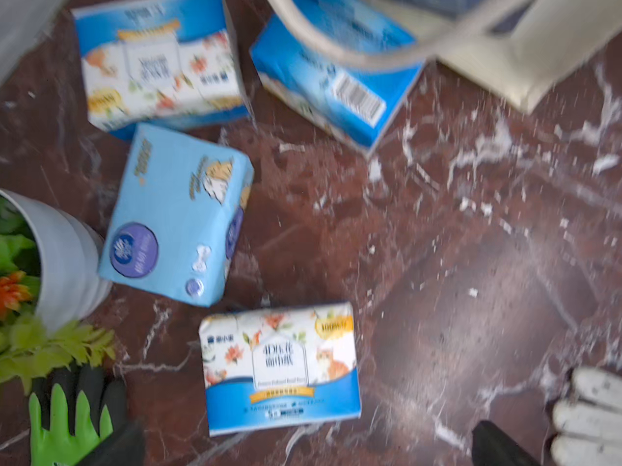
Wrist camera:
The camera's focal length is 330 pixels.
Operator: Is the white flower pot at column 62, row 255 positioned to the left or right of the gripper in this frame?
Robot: Left, no doubt.
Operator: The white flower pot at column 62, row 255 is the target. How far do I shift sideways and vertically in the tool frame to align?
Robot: It's 19.2 cm to the left and 2.9 cm down in the gripper's frame.
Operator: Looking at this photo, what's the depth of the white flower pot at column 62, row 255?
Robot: 25.4 cm from the camera.
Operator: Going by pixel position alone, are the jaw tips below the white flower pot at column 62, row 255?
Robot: Yes.
